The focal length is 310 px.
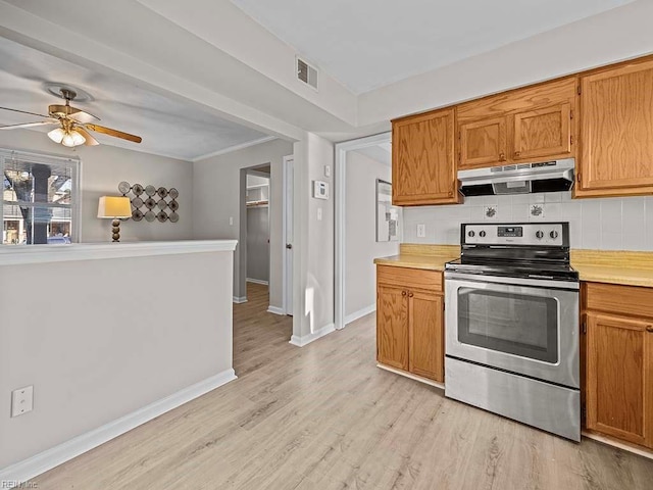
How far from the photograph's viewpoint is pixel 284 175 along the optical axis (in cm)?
418

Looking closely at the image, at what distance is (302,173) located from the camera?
3189 mm

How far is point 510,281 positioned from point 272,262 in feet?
10.6

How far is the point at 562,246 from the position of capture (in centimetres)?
210

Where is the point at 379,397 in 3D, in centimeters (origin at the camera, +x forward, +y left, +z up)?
(218, -37, -107)

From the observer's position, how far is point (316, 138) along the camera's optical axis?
3.27m

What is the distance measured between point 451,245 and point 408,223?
46 centimetres

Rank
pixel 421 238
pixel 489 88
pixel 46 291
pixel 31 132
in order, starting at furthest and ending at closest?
pixel 31 132 > pixel 421 238 > pixel 489 88 > pixel 46 291

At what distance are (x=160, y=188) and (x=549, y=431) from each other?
18.5 ft

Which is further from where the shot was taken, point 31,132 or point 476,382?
point 31,132

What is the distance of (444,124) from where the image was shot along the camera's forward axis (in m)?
2.49

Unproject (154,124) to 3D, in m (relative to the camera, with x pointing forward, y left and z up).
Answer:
(3.84, 2.12, 1.49)

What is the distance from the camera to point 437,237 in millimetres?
2832

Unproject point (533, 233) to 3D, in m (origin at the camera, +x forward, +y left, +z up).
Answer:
(2.19, -1.45, 0.08)

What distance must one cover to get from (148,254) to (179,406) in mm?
1020

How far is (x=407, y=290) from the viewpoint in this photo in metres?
2.41

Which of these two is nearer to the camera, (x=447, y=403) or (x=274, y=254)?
(x=447, y=403)

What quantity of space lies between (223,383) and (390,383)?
1.26m

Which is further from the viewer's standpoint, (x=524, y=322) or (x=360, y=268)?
(x=360, y=268)

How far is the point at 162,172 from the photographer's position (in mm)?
5227

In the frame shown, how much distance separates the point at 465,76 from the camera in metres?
2.36

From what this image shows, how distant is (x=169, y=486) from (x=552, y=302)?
2172 millimetres

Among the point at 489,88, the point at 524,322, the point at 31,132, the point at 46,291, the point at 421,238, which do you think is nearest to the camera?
the point at 46,291
